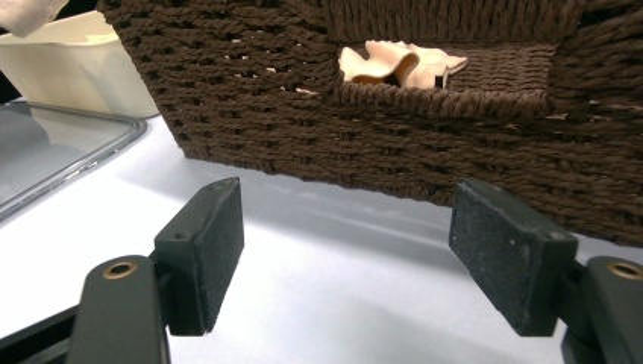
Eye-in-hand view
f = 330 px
### What's the 3D distance the brown wicker basket near (x=319, y=129) to the spot at (x=575, y=317) (cm)? Leave out the unit.
14.0

### Okay, the brown wicker basket near (x=319, y=129) versus the spot at (x=575, y=317): which one's closer to the camera?
spot at (x=575, y=317)

### How far is the spot at (x=185, y=184) away from the spot at (x=581, y=234) (cm)? Leave out the unit.
22.1

### How far away from the viewer does the spot at (x=293, y=17) sit (cm)? Leave out the unit.
13.5

